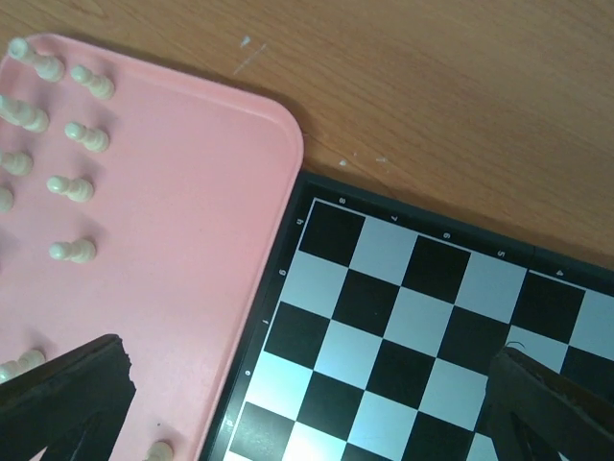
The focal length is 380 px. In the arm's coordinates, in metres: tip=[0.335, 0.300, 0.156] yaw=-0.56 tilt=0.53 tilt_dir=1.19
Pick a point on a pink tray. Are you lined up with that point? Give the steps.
Pink tray: pixel (195, 177)
Going straight down, the gripper lands at: (334, 304)
Offset right in the picture ≈ -0.093 m
Offset up in the picture ≈ 0.079 m
Picture right, in the arm's axes = (cos(yaw), sin(yaw)) = (cos(-0.56), sin(-0.56)) = (0.847, -0.531)
Picture up, in the arm's axes = (-sin(yaw), cos(yaw)) = (0.531, 0.847)
Move = offset right · picture right + offset up · picture up = -0.093 · (0.847, -0.531) + 0.079 · (0.531, 0.847) = (-0.037, 0.116) m
Goal = tip + move = (0.335, 0.300) + (-0.037, 0.116) = (0.298, 0.416) m
Distance to move = √((-0.037)² + 0.116²) = 0.122 m
Lined up (within 0.02 m)? 0.122 ≥ 0.02, so no
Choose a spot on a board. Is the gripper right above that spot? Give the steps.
Board: pixel (389, 302)
Going straight down, the gripper lands at: (334, 304)
Offset right in the picture ≈ 0.032 m
Offset up in the picture ≈ 0.002 m
Picture right, in the arm's axes = (cos(yaw), sin(yaw)) = (cos(-0.56), sin(-0.56)) = (0.847, -0.531)
Picture up, in the arm's axes = (-sin(yaw), cos(yaw)) = (0.531, 0.847)
Move = offset right · picture right + offset up · picture up = 0.032 · (0.847, -0.531) + 0.002 · (0.531, 0.847) = (0.028, -0.015) m
Goal = tip + move = (0.335, 0.300) + (0.028, -0.015) = (0.363, 0.285) m
Distance to move = √(0.028² + (-0.015)²) = 0.032 m
Lined up (within 0.02 m)? 0.032 ≥ 0.02, so no
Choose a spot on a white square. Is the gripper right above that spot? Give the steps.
White square: pixel (385, 247)
Going straight down, the gripper lands at: (334, 304)
Offset right in the picture ≈ 0.030 m
Offset up in the picture ≈ 0.034 m
Picture right, in the arm's axes = (cos(yaw), sin(yaw)) = (cos(-0.56), sin(-0.56)) = (0.847, -0.531)
Picture up, in the arm's axes = (-sin(yaw), cos(yaw)) = (0.531, 0.847)
Move = offset right · picture right + offset up · picture up = 0.030 · (0.847, -0.531) + 0.034 · (0.531, 0.847) = (0.043, 0.013) m
Goal = tip + move = (0.335, 0.300) + (0.043, 0.013) = (0.378, 0.313) m
Distance to move = √(0.043² + 0.013²) = 0.045 m
Lined up (within 0.02 m)? 0.045 ≥ 0.02, so no
